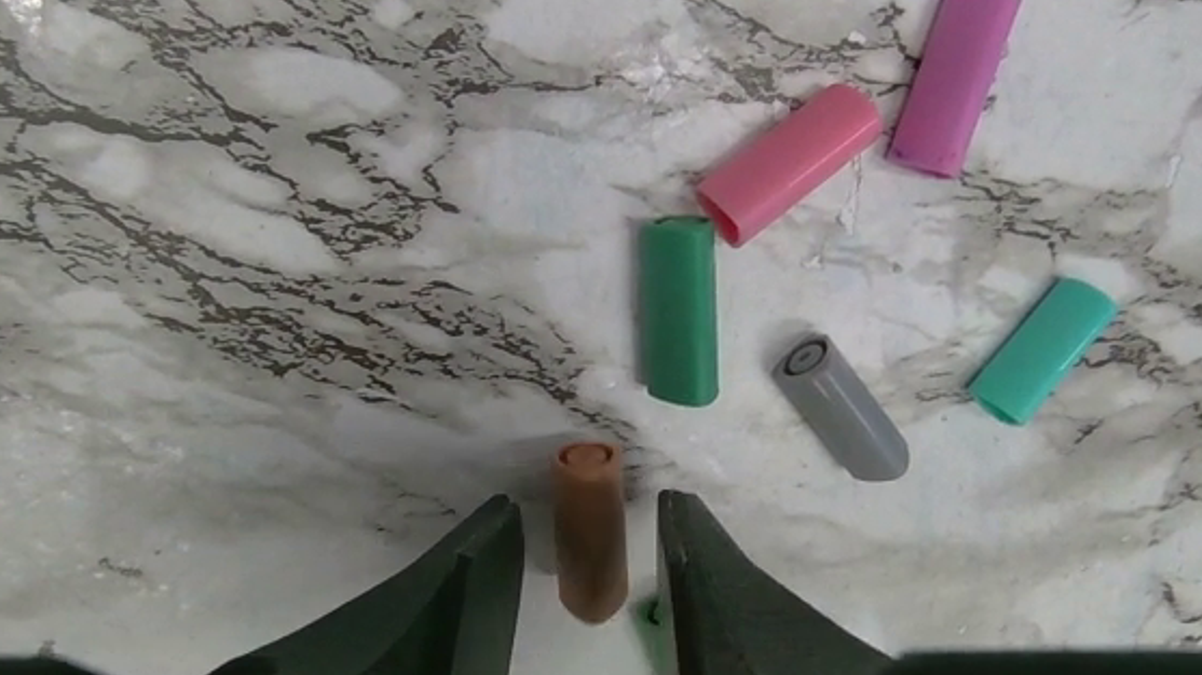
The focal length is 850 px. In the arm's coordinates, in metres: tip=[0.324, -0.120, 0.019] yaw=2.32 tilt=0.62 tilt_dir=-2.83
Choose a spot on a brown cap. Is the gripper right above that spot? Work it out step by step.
Brown cap: pixel (588, 469)
Going straight down, the gripper lands at: (586, 511)
Offset right in the image: about 0.000 m
Offset up in the image: about 0.008 m
Image right, in the arm's axes = (cos(yaw), sin(yaw)) = (cos(2.32), sin(2.32)) = (-0.681, 0.732)
Image up, in the arm's axes = (-sin(yaw), cos(yaw)) = (-0.732, -0.681)
Move = offset right * image right + offset up * image up = 0.000 * (-0.681, 0.732) + 0.008 * (-0.732, -0.681) = (-0.006, -0.005) m
New position = tip + move = (0.324, -0.120) + (-0.006, -0.005) = (0.318, -0.125) m
Length of the move = sqrt((-0.006)^2 + (-0.005)^2) = 0.008 m
Lined up (within 0.02 m)? 0.008 < 0.02, so yes
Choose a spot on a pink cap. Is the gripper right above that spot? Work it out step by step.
Pink cap: pixel (752, 190)
Going straight down, the gripper lands at: (586, 511)
Offset right in the image: about 0.028 m
Offset up in the image: about 0.053 m
Image right, in the arm's axes = (cos(yaw), sin(yaw)) = (cos(2.32), sin(2.32)) = (-0.681, 0.732)
Image up, in the arm's axes = (-sin(yaw), cos(yaw)) = (-0.732, -0.681)
Move = offset right * image right + offset up * image up = 0.028 * (-0.681, 0.732) + 0.053 * (-0.732, -0.681) = (-0.058, -0.016) m
New position = tip + move = (0.324, -0.120) + (-0.058, -0.016) = (0.266, -0.136) m
Length of the move = sqrt((-0.058)^2 + (-0.016)^2) = 0.060 m
Lined up (within 0.02 m)? 0.060 >= 0.02, so no
